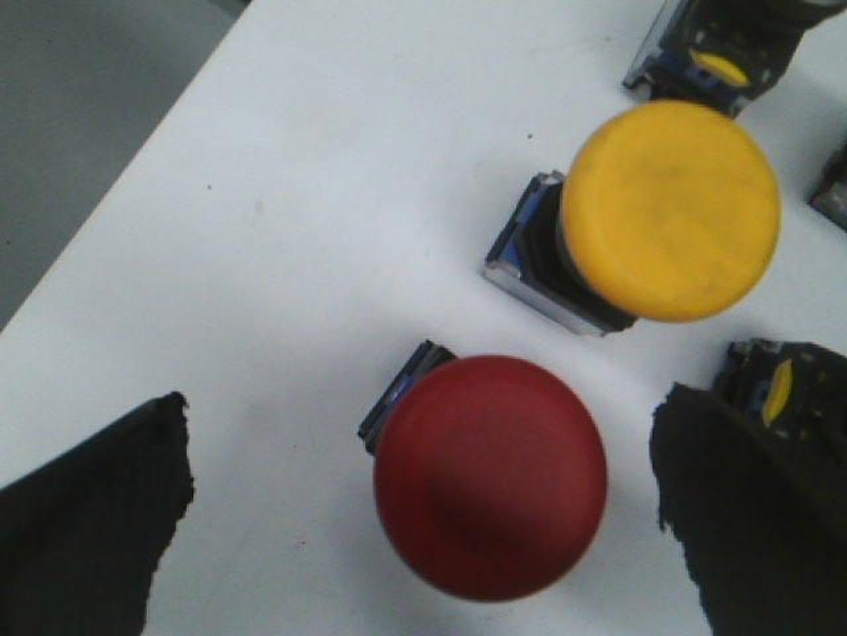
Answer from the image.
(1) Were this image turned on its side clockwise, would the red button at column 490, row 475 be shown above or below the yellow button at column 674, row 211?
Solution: above
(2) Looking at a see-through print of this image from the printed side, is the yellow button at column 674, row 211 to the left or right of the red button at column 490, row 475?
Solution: right
